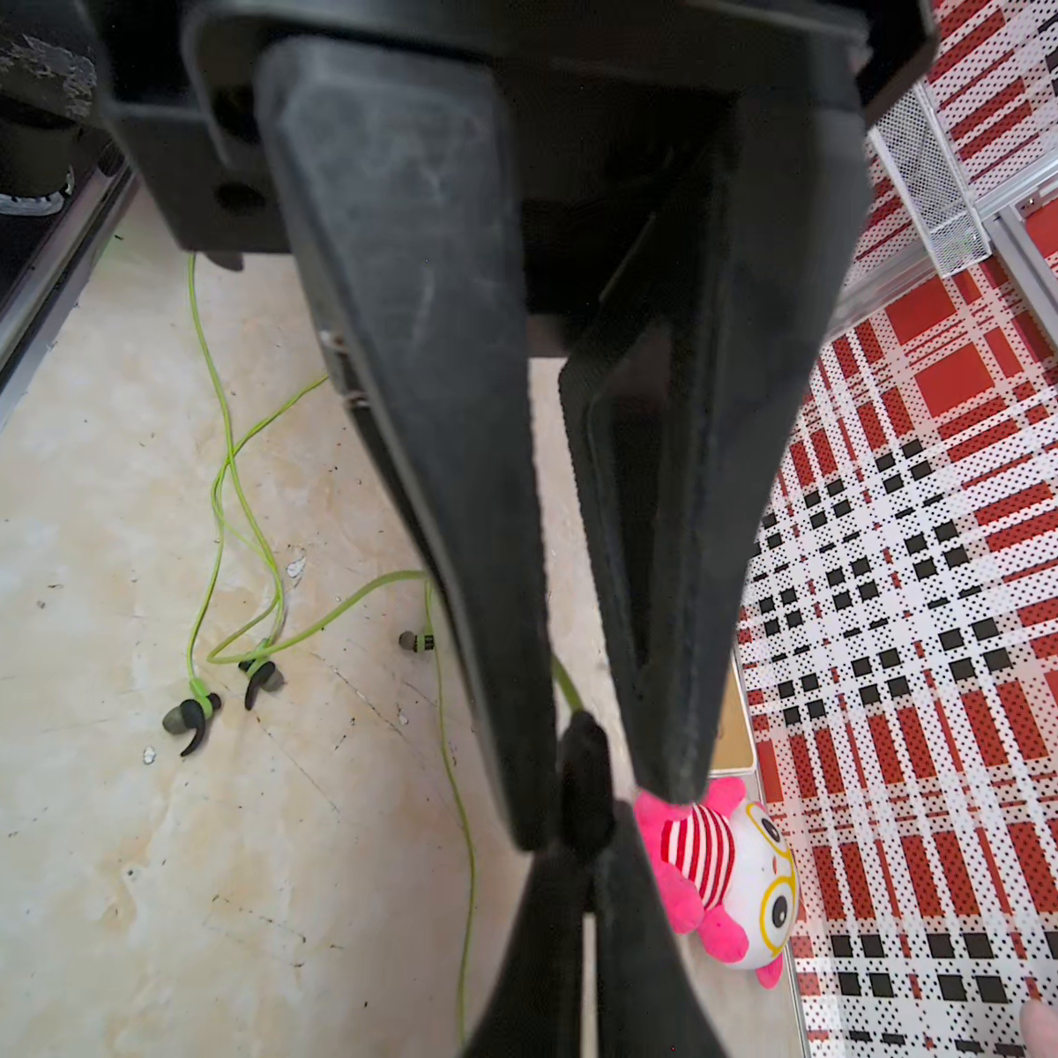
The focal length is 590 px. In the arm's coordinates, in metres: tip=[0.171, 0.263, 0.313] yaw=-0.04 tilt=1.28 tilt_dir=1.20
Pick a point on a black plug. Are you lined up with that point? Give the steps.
Black plug: pixel (584, 766)
Spot straight below the gripper: (77, 958)
Gap right in the picture ≈ -0.009 m (as if seen from straight overhead; perspective puts the point's pixel right of the landing spot)
Gap up in the picture ≈ 0.010 m
Picture right, in the arm's axes = (cos(yaw), sin(yaw)) = (cos(-0.04), sin(-0.04)) = (0.999, -0.040)
Picture up, in the arm's axes = (-sin(yaw), cos(yaw)) = (0.040, 0.999)
Move = gap right × picture right + gap up × picture up = -0.009 × (0.999, -0.040) + 0.010 × (0.040, 0.999) = (-0.009, 0.010) m
New position = tip + move = (0.171, 0.263) + (-0.009, 0.010) = (0.162, 0.273) m
Distance to move = √((-0.009)² + 0.010²) = 0.013 m
Lined up (within 0.02 m)? 0.013 < 0.02, so yes
